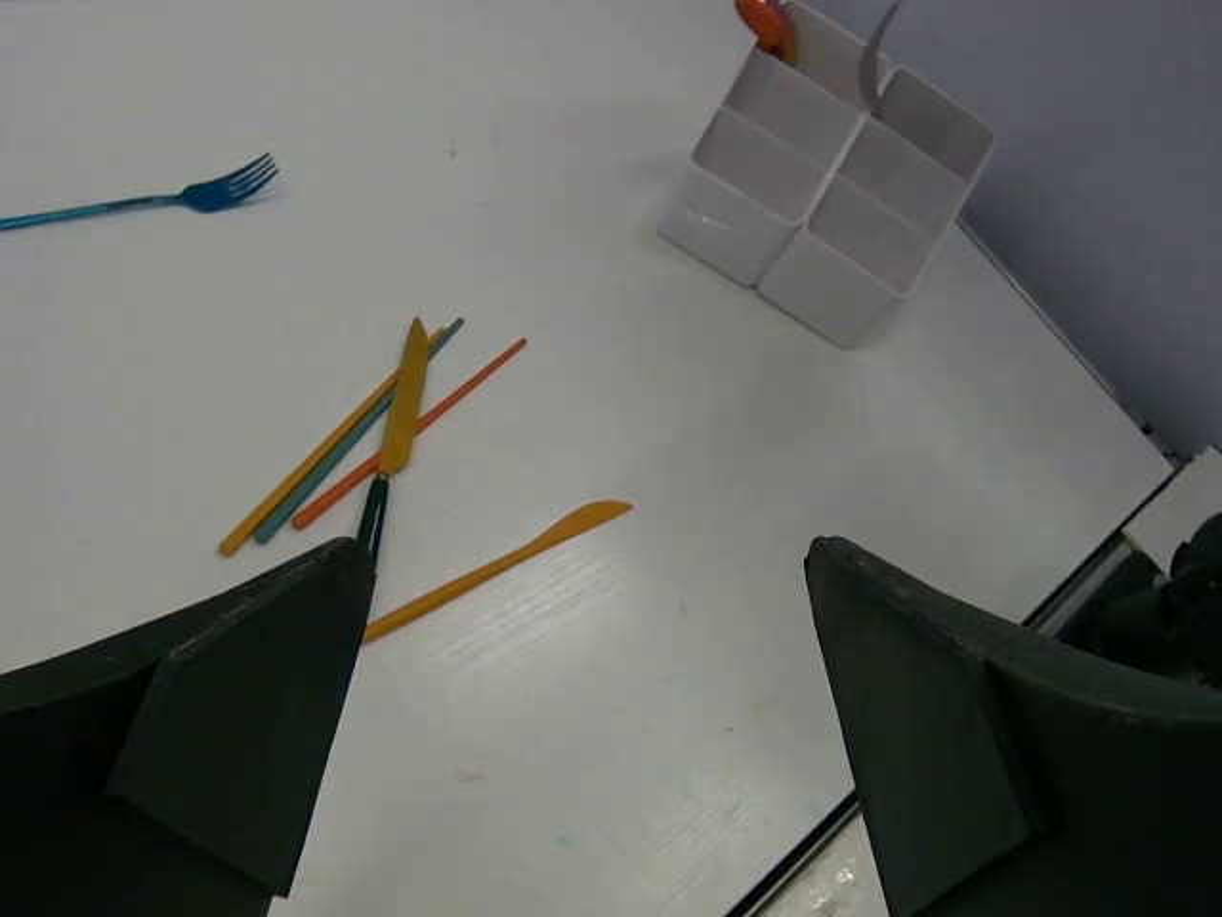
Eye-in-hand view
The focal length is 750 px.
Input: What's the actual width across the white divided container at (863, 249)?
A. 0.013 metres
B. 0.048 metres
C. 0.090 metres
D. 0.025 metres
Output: C.
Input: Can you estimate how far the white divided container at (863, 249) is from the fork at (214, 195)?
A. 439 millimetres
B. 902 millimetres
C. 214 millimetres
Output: A.
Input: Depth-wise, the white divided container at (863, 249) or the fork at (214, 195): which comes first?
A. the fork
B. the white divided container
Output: A.
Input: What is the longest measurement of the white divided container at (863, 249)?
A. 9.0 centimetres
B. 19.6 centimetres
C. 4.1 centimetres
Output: B.
